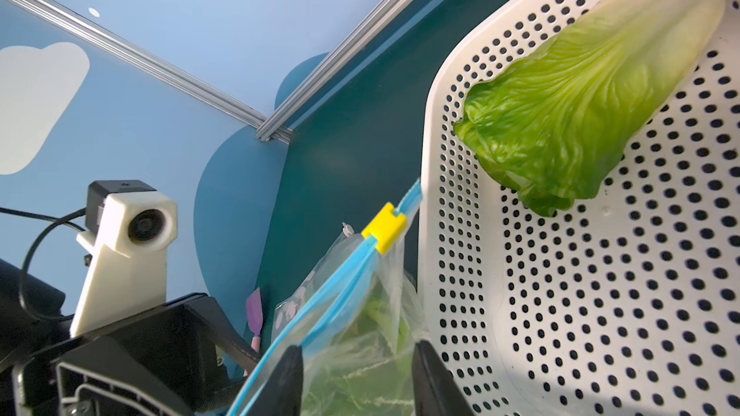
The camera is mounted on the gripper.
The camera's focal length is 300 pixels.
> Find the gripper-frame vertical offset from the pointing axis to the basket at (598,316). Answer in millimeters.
down by 90 mm
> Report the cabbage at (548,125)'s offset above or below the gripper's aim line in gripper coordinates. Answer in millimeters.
up by 37 mm
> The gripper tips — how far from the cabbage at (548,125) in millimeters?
198 mm
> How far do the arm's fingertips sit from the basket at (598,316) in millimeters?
230 mm
